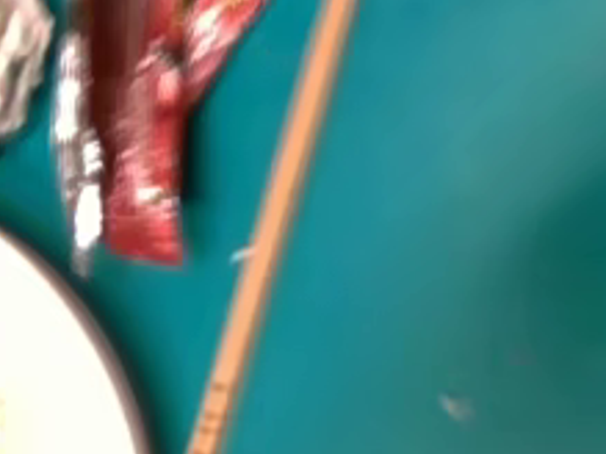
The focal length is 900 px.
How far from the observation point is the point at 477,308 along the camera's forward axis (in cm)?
23.3

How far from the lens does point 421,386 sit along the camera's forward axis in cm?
24.1

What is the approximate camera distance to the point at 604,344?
0.22 metres

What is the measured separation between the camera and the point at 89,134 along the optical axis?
0.23 m

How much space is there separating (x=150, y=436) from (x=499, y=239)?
0.394 ft

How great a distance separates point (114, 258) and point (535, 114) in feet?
0.42

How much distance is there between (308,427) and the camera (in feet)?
0.83

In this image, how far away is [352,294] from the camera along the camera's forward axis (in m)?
0.24

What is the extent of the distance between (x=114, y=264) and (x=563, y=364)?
0.428 feet

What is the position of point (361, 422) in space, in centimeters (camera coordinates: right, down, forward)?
(1.6, 5.3, 24.8)

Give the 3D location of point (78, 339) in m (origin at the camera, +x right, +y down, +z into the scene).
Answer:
(-0.062, 0.031, 0.253)

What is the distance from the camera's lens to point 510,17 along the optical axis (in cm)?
22.1

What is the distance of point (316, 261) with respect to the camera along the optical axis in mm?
247

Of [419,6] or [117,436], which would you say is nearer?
[419,6]

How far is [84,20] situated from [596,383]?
15.9 cm

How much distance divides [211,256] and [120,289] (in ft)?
0.10

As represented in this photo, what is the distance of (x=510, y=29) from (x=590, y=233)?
0.06m

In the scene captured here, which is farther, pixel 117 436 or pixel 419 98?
pixel 117 436

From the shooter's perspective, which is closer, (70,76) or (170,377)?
(70,76)

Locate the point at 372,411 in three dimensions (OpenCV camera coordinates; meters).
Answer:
(0.019, 0.050, 0.246)

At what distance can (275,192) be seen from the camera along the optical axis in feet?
0.81
